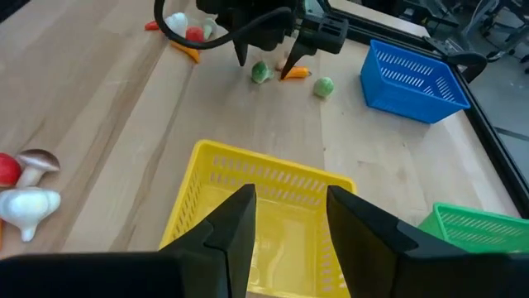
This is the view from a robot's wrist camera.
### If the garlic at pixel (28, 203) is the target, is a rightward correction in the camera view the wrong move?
Yes.

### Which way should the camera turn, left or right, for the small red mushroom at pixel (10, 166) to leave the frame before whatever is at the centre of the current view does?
Right.

